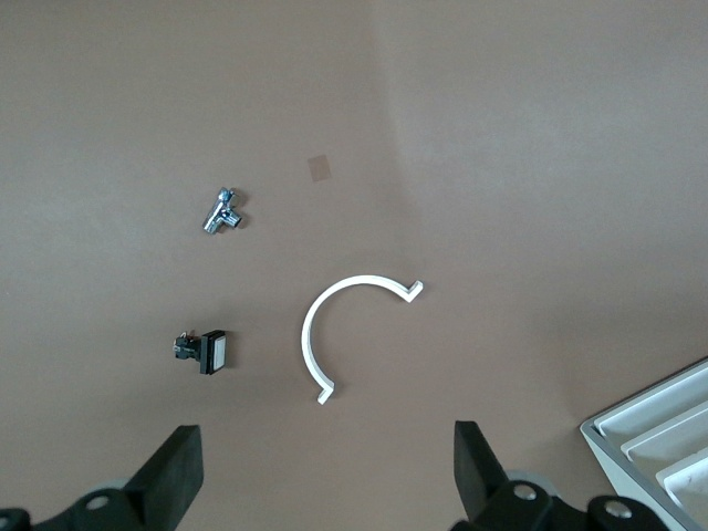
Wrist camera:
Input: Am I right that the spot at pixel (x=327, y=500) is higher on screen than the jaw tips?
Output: No.
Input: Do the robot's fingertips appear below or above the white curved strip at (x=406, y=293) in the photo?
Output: In the photo, the robot's fingertips are below the white curved strip at (x=406, y=293).
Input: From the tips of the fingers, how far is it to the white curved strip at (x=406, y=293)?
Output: The distance separating the white curved strip at (x=406, y=293) from the fingertips is 14.8 in.
